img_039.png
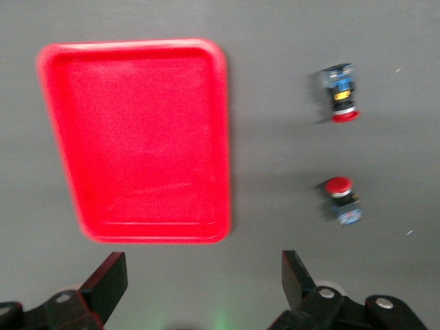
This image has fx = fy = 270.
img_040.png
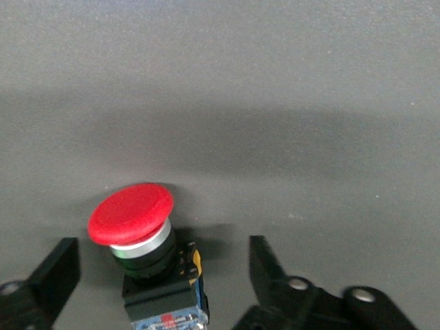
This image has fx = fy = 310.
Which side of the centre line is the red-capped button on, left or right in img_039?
right

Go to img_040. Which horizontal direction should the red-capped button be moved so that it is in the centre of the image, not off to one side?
right

